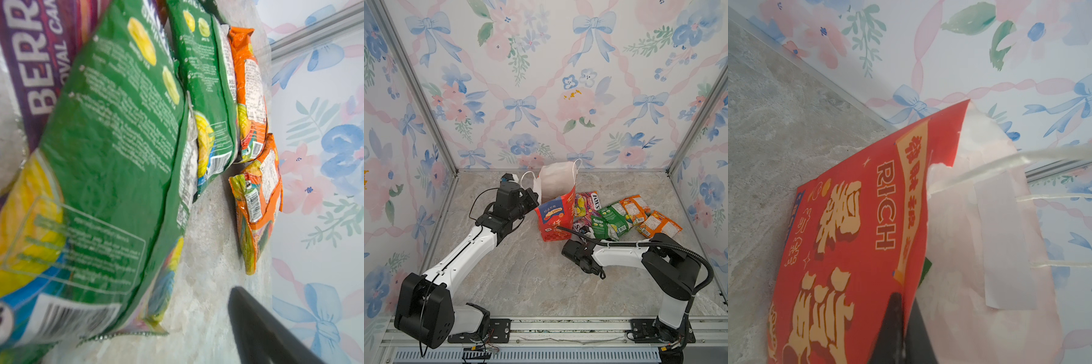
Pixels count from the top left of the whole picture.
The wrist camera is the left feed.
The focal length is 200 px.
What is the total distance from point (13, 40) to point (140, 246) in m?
0.081

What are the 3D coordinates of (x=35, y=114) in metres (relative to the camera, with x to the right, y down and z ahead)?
(-0.051, -0.022, 0.062)

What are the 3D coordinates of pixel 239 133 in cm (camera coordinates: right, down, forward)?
(5.8, -4.8, 23.4)

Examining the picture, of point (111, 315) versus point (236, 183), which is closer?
point (111, 315)

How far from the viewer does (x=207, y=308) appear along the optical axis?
0.216m

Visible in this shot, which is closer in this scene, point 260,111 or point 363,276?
point 260,111

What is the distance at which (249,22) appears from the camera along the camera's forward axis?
15.75 inches

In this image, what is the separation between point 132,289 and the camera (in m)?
0.082

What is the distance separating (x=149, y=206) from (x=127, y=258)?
2.2 centimetres

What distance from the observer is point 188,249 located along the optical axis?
0.193 metres

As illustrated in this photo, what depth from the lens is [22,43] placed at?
5.8 centimetres

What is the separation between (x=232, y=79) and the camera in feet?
0.694

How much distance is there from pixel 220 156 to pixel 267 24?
0.511m

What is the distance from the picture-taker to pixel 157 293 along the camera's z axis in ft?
0.354

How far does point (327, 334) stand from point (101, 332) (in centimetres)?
48.5

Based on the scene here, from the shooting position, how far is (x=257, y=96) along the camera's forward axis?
0.248 metres

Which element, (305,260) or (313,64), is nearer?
(305,260)
